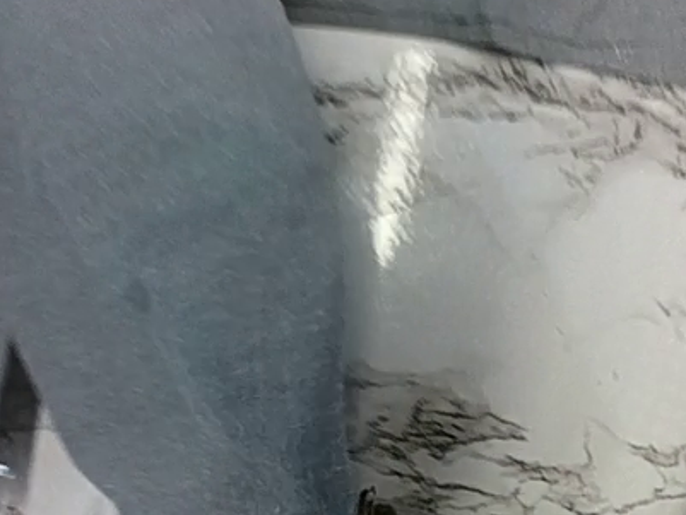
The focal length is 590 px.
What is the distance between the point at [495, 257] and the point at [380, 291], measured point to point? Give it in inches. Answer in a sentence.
The vector from the point at [495, 257] to the point at [380, 291] has a length of 1.6 in.
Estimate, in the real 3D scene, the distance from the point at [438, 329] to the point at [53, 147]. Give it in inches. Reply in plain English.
Straight-line distance, the point at [438, 329] to the point at [53, 147]: 5.8 in.
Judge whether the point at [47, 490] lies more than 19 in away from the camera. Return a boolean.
false
